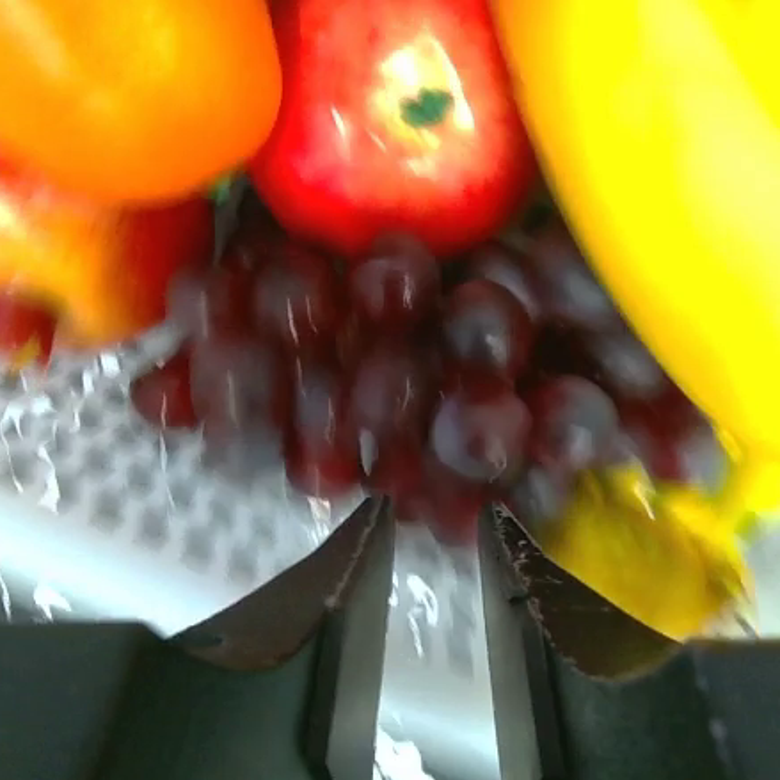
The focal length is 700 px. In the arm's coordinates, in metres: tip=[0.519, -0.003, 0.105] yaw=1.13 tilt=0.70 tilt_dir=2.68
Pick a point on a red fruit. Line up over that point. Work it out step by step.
Red fruit: pixel (397, 134)
Spot straight below the gripper: (436, 512)
Offset right in the image ≈ -0.008 m
Offset up in the image ≈ 0.081 m
Image right, in the arm's axes = (cos(yaw), sin(yaw)) = (cos(1.13), sin(1.13)) = (0.427, 0.904)
Image up, in the arm's axes = (-sin(yaw), cos(yaw)) = (-0.904, 0.427)
Move = offset right × image right + offset up × image up = -0.008 × (0.427, 0.904) + 0.081 × (-0.904, 0.427) = (-0.077, 0.027) m
Goal = tip + move = (0.519, -0.003) + (-0.077, 0.027) = (0.442, 0.024) m
Length of the move = √((-0.077)² + 0.027²) = 0.082 m
Already lined up (within 0.02 m)? 0.082 ≥ 0.02, so no
